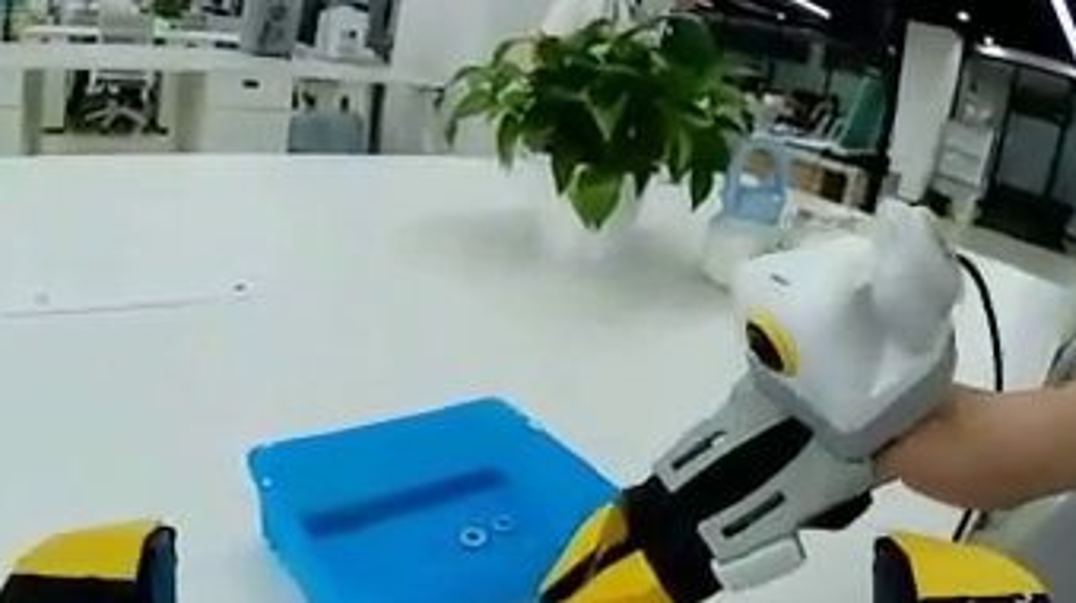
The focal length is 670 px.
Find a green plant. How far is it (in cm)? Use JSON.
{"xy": [626, 106], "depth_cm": 76.7}
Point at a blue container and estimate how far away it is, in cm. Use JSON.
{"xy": [420, 525], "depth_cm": 34.9}
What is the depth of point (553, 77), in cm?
81.0
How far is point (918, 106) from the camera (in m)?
4.917
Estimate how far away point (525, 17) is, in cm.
307.8
